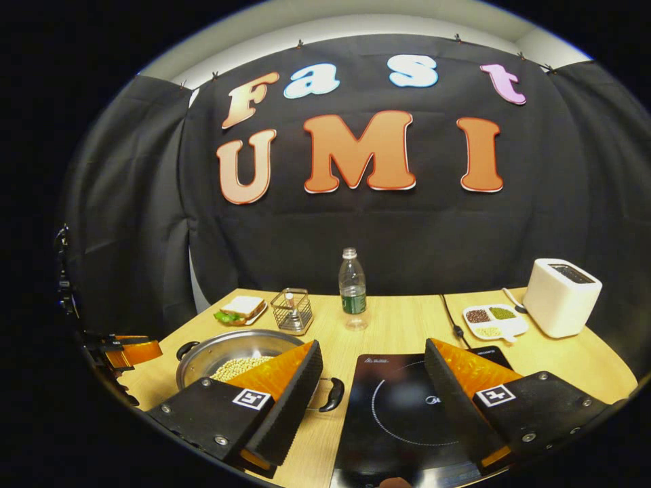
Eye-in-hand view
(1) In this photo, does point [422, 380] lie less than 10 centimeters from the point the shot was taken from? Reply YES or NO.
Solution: NO
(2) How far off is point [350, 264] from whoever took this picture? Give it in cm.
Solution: 48.8 centimeters
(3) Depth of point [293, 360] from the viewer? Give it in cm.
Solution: 11.9 centimeters
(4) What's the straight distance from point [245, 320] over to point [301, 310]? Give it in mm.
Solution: 172 millimeters
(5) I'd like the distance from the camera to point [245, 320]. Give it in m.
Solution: 0.550 meters
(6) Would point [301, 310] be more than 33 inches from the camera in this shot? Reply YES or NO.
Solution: NO
